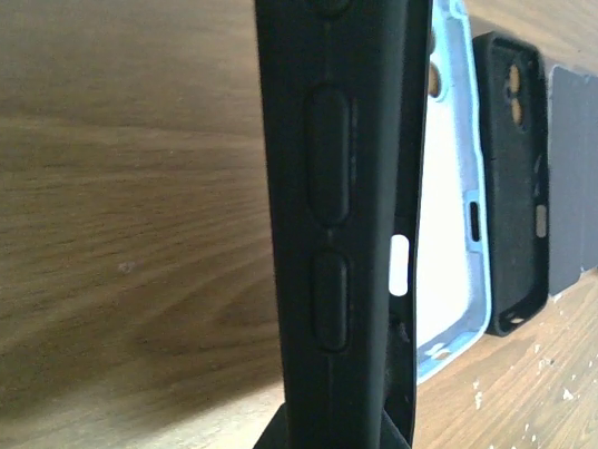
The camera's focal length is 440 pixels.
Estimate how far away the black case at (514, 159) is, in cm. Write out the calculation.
True size: about 15.4 cm
Endpoints: (508, 37), (523, 322)
Size in pixels = sqrt((523 - 508)^2 + (322 - 37)^2) = 285 px
Distance from the camera = focal length * true size / size in pixels = 440 * 15.4 / 285 = 23.8 cm
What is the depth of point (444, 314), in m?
0.20
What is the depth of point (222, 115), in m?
0.12
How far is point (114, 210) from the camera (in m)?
0.10
